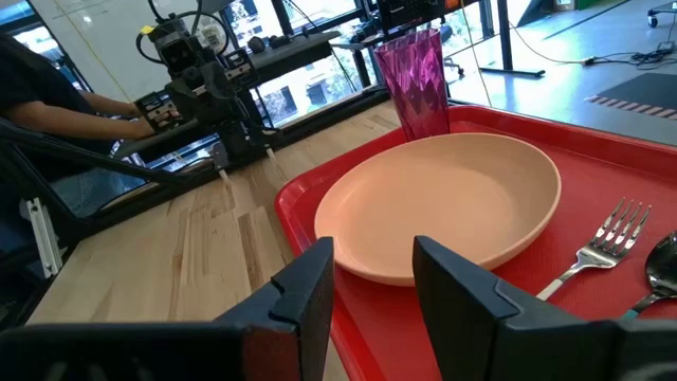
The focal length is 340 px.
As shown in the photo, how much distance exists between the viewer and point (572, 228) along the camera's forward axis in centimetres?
30.9

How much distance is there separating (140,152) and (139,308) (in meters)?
0.798

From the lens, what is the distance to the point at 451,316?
0.078 m

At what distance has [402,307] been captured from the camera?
0.298 m

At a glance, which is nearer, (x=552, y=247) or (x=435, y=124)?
(x=552, y=247)

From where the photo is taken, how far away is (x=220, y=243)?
494 millimetres

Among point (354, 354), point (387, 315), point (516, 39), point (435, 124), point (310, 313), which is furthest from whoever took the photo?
point (516, 39)

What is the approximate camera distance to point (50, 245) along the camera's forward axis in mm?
613

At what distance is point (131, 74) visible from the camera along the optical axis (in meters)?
2.766

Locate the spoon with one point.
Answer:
(662, 267)

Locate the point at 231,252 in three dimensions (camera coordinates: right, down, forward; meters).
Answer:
(-0.153, 0.081, 0.465)

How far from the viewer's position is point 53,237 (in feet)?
2.068

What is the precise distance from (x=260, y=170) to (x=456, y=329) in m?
0.643

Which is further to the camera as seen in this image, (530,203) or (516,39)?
(516,39)

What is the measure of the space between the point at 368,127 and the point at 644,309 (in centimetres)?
53.7

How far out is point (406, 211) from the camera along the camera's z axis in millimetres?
404

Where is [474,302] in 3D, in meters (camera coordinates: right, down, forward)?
(0.026, 0.021, 0.067)

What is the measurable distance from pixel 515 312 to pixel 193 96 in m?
0.536
